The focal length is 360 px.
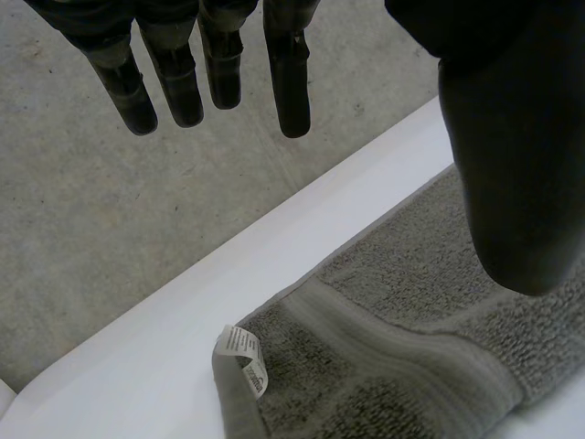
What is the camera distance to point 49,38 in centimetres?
53.6

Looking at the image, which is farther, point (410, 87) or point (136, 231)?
point (410, 87)

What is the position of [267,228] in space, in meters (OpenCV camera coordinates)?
(-0.043, 0.009, 0.587)

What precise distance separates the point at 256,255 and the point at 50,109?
15.42 inches

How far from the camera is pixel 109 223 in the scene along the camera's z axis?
0.59 metres

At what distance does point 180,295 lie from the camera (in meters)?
0.52

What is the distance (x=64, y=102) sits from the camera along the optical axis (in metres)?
0.55

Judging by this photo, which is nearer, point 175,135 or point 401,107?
point 175,135

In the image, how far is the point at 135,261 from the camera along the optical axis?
23.91 inches

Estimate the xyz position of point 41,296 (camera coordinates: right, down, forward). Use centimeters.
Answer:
(-39.6, 11.7, 55.9)

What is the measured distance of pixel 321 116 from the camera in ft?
2.36

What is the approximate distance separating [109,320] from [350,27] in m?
0.72

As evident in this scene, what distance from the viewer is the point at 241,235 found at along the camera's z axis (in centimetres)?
63.8

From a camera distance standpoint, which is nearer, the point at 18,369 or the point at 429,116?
the point at 18,369

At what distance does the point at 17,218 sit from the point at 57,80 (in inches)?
8.62

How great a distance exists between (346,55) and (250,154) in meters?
0.29

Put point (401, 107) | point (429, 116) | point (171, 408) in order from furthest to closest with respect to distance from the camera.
point (401, 107)
point (429, 116)
point (171, 408)

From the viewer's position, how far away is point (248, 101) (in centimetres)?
66.0

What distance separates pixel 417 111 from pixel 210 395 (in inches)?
28.48

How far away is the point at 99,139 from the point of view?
1.875 feet

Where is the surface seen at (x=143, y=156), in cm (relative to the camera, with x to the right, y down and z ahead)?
(-25.2, -11.0, 59.9)

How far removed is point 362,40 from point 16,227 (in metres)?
0.71

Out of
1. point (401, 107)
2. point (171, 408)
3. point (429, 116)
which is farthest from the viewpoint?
point (401, 107)
